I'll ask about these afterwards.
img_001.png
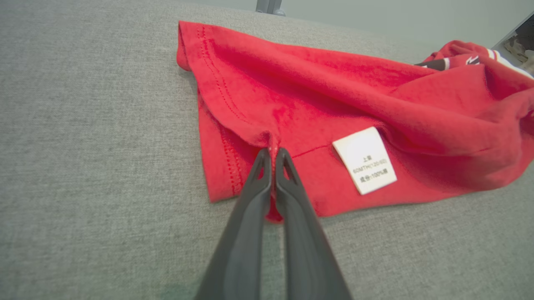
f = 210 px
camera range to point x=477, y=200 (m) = 0.161
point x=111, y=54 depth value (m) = 0.155
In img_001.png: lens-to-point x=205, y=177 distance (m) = 0.119
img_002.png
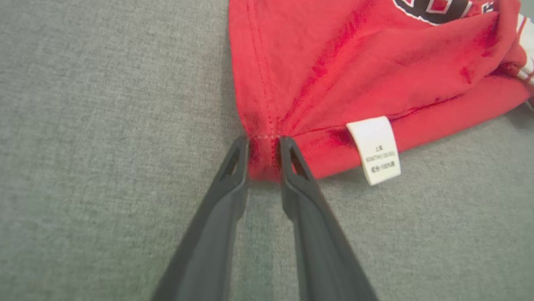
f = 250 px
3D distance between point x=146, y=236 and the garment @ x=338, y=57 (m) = 0.148
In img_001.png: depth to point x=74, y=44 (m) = 0.153
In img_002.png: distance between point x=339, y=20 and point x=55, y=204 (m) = 0.189
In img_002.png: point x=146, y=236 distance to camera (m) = 0.096
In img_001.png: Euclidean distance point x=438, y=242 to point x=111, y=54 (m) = 0.274
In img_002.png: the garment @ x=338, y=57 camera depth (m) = 0.162
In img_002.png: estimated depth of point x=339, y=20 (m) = 0.171
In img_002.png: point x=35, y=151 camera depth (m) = 0.090
